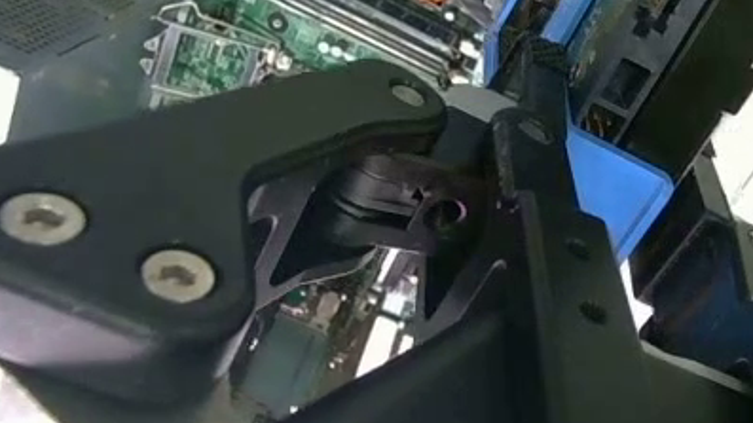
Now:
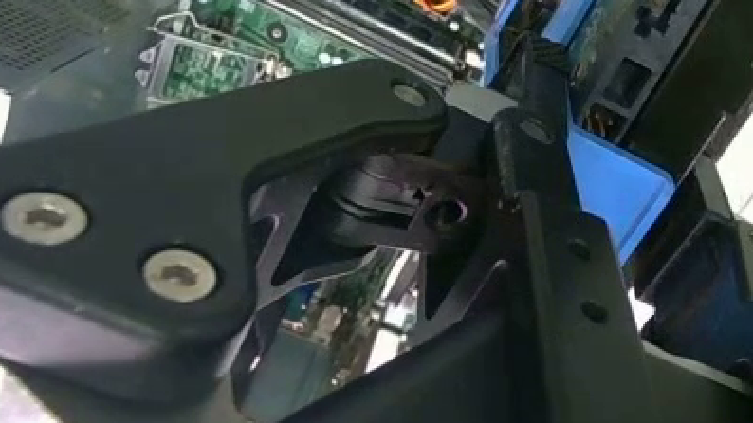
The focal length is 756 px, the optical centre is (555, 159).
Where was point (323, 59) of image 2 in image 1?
[322, 48]
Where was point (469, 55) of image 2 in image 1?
[464, 45]
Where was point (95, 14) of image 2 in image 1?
[101, 3]
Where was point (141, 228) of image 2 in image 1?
on the gripper
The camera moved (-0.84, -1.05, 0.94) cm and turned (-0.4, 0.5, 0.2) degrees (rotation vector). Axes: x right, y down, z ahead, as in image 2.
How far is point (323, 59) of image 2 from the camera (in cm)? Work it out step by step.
Same point in image 1: (322, 48)
Lens distortion: small
Corrected for the turn = (322, 48) rotated by (0.4, -0.5, -0.2) degrees = (314, 43)
Shift in y = 43 - 59 = -16 px
Pixels from centre = 43 - 159 = -116 px
Depth = (focal length * move down - pixels from centre * move ahead) / shift = (756 * (-1.05) - (-116) * 0.94) / (-16) = (-793.8 - (-109.04)) / (-16) = -684.76 / (-16) = 42.8 cm
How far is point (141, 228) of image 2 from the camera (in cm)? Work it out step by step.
Same point in image 1: it moves with the camera, so can't triangulate
Estimated depth: about 6.7 cm
